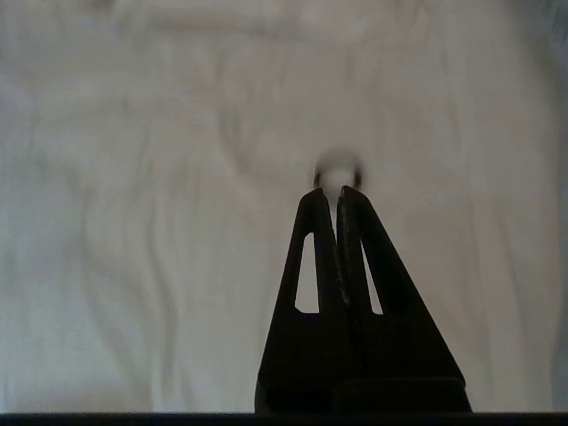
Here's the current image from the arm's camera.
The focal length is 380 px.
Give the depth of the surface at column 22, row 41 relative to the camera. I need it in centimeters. I'd estimate 68.3 cm.
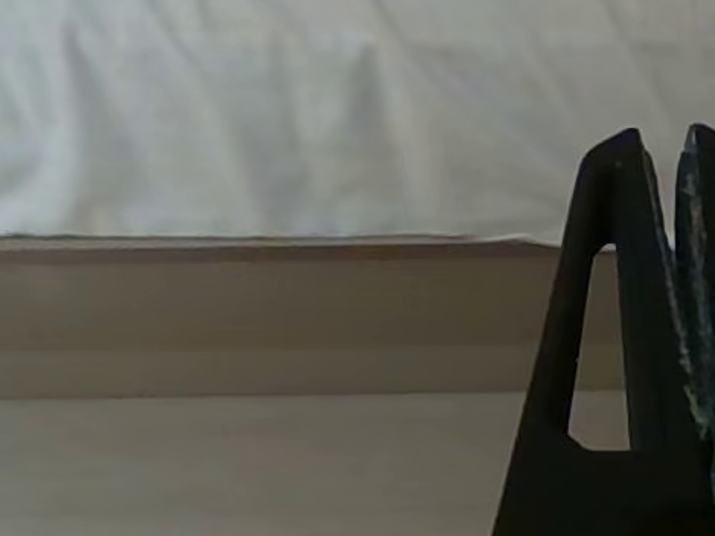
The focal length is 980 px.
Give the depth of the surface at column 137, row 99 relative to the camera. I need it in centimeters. I'd estimate 66.9 cm.
